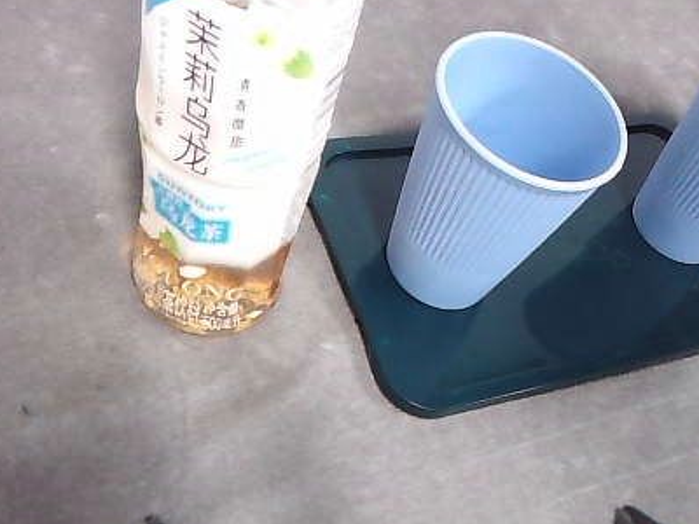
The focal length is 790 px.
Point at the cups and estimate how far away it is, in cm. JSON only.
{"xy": [502, 168], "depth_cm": 29.4}
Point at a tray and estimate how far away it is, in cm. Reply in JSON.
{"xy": [572, 327], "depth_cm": 40.6}
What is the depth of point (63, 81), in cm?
39.2
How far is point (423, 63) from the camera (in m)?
0.482
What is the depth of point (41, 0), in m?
0.413
